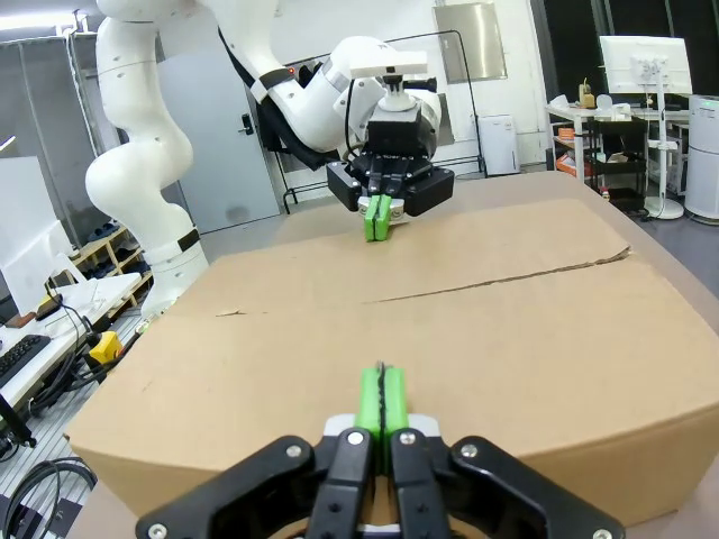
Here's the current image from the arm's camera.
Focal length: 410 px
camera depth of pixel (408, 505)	7.9 centimeters
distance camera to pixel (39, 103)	221.4 centimeters
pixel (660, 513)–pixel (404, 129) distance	37.9 centimeters
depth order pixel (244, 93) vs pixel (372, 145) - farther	pixel (244, 93)
